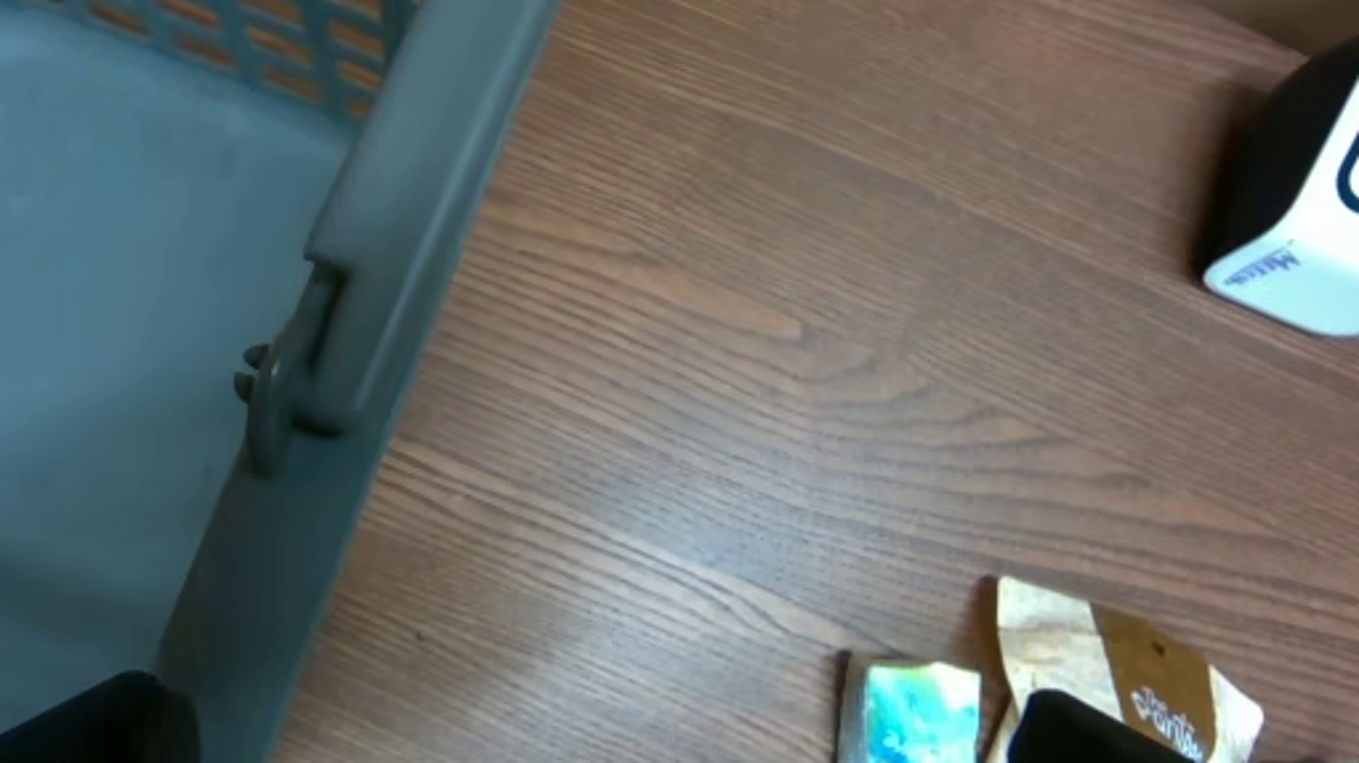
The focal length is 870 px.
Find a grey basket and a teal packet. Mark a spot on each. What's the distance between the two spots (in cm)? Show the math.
Grey basket: pixel (67, 126), depth ≈ 34.8 cm
Teal packet: pixel (913, 703), depth ≈ 35.5 cm
Difference across the image ≈ 41.9 cm
Depth difference = 35.5 − 34.8 = 0.7 cm
Straight-line distance = √(difference across the image² + depth difference²) = √(41.9² + 0.7²) = 41.9 cm
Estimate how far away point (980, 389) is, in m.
0.411
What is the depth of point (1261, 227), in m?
0.393
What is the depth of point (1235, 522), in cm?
41.7
